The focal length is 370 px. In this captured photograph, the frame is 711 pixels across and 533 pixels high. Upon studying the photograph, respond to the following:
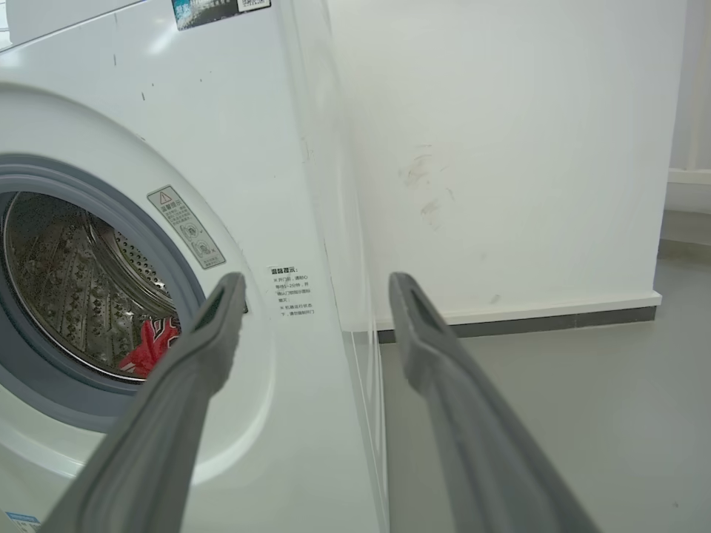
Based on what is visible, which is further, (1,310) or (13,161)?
(1,310)

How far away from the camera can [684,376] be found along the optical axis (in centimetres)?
80.4

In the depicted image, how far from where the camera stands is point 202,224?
12.04 inches

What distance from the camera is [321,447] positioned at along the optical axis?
1.265ft

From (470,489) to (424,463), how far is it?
0.730 meters

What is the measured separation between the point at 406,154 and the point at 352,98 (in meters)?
0.173

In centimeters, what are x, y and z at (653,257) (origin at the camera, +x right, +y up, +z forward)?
(69.0, 2.0, 91.2)

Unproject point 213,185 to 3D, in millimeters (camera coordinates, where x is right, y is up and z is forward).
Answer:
(-110, 63, 272)

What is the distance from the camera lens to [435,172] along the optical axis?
85.8 centimetres

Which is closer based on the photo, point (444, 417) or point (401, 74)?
point (444, 417)

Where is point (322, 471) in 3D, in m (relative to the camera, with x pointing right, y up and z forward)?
(-0.037, -0.227, 0.402)

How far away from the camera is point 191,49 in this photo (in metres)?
0.235

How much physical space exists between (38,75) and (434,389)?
349 mm

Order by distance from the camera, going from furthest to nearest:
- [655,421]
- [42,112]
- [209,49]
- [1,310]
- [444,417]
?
[655,421]
[1,310]
[42,112]
[209,49]
[444,417]

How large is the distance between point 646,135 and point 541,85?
25.0cm

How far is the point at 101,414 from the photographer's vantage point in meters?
0.424

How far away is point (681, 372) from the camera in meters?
0.815

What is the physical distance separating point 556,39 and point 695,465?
795 mm

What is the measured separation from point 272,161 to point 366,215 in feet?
2.126

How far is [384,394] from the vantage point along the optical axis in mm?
883

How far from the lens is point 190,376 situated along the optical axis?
0.073 metres

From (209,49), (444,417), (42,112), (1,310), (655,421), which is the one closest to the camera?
(444,417)

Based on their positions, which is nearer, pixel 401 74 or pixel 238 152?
pixel 238 152
